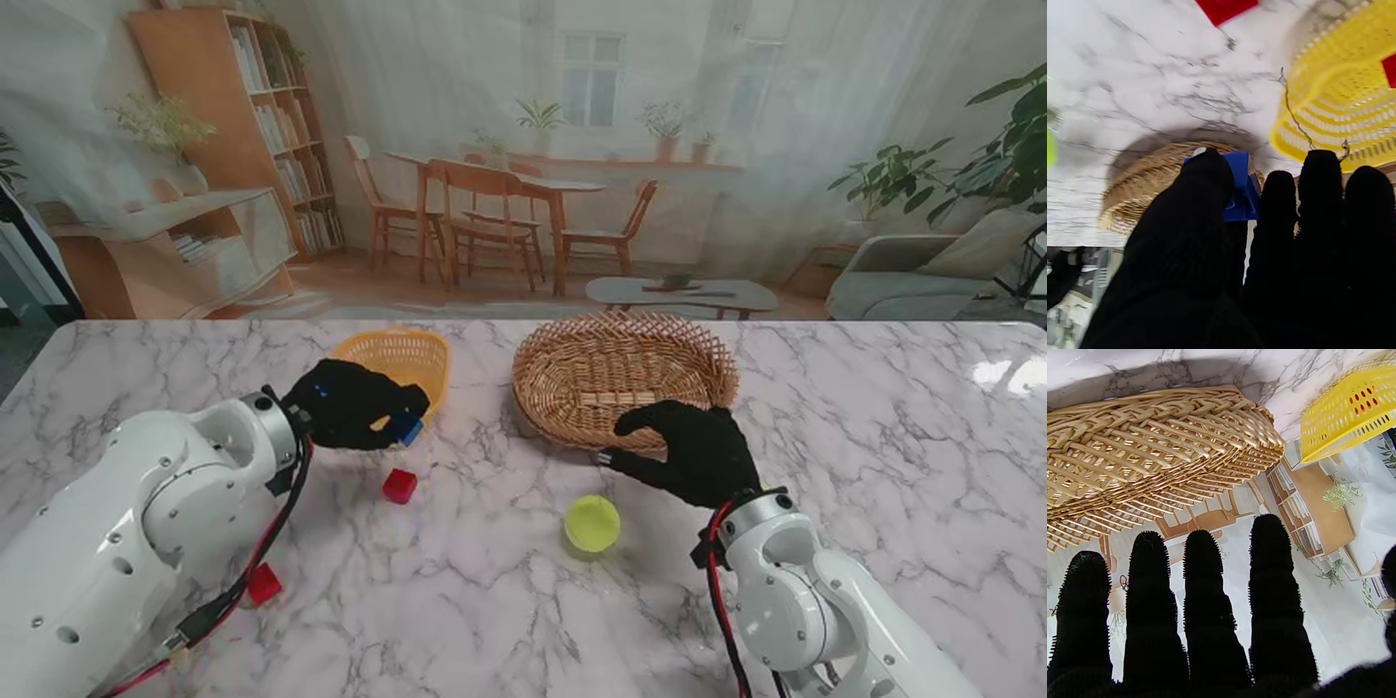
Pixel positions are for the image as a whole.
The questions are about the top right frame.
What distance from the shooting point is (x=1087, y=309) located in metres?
1.903

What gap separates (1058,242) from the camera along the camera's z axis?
0.884 m

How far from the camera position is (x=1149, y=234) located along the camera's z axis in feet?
0.233

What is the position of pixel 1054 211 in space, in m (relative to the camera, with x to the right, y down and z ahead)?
(-0.333, 0.077, 0.593)

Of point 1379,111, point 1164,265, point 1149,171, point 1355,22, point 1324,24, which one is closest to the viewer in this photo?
point 1164,265

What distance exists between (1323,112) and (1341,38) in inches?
4.02

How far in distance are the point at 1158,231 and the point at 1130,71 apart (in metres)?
0.205

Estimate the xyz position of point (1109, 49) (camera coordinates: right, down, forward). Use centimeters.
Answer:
(-8.2, -9.4, 21.9)

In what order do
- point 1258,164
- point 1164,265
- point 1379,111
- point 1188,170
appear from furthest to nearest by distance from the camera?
point 1258,164, point 1379,111, point 1188,170, point 1164,265

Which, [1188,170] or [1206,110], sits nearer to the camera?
[1188,170]

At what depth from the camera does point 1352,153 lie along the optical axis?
0.278 m

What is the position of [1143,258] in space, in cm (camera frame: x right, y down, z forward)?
(-1.8, 2.0, 6.6)

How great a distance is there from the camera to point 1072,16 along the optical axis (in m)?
0.194

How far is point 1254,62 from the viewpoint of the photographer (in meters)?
0.228

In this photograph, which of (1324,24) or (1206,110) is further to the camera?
(1206,110)

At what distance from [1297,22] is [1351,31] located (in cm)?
4.2

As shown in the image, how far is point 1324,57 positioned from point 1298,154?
3.69 inches

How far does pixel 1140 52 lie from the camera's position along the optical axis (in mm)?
221

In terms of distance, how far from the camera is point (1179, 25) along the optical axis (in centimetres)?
19.8

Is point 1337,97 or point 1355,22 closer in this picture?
point 1355,22

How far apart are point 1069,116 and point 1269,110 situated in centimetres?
20.5

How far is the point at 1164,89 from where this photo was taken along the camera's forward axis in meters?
0.261

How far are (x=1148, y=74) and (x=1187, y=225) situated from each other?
0.205 m
